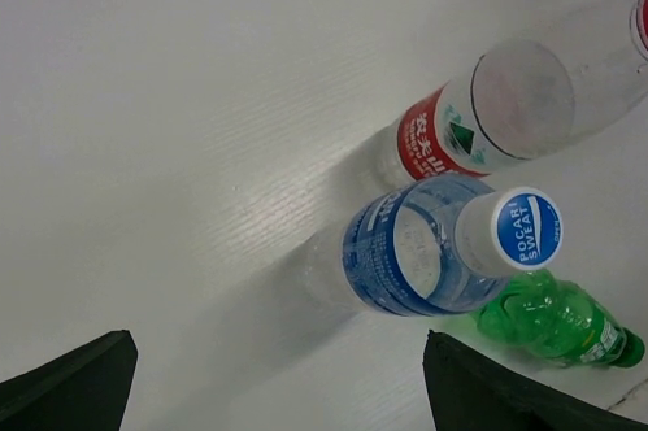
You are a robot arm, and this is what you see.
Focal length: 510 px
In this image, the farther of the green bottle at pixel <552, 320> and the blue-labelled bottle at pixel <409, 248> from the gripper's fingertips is the green bottle.
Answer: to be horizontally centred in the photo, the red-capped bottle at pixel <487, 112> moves left.
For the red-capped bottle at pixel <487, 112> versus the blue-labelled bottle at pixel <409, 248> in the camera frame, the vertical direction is up.
